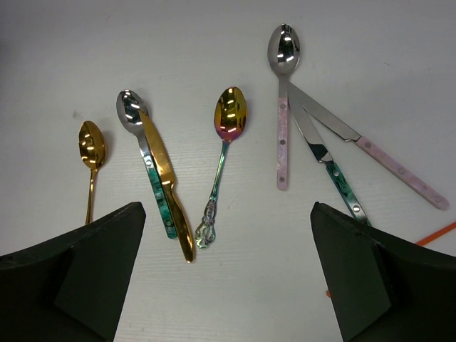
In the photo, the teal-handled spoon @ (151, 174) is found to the left of the gripper.
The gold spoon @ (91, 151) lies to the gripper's left.
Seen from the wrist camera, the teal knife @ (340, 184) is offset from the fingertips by 13.2 centimeters to the right.
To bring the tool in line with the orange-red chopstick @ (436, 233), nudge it right.
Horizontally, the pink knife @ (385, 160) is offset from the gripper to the right.
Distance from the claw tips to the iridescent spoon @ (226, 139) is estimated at 22.0 centimeters.
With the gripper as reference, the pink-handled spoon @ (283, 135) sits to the right.
